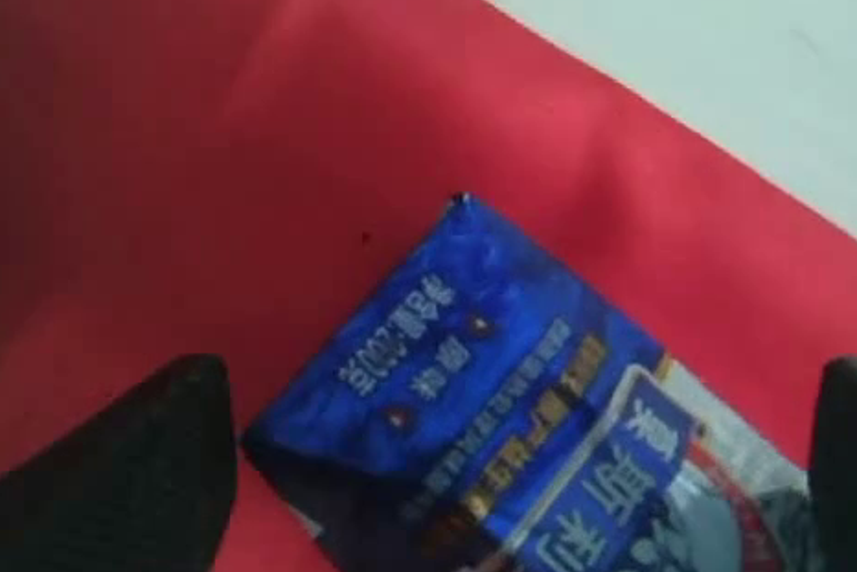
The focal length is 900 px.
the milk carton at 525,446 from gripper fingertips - 5 mm
